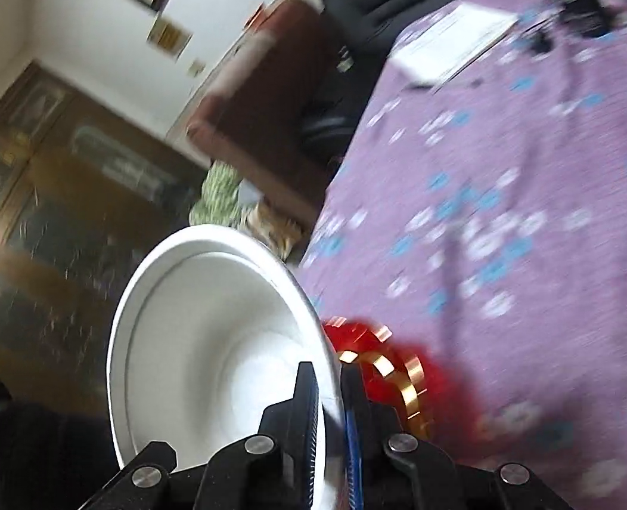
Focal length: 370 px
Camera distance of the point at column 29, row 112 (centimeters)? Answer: 232.7 centimeters.
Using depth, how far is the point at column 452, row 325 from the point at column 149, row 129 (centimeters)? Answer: 343.4 centimeters.
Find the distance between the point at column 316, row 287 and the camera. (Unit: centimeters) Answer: 40.7 centimeters.
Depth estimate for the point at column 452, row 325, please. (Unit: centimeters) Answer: 25.6 centimeters.
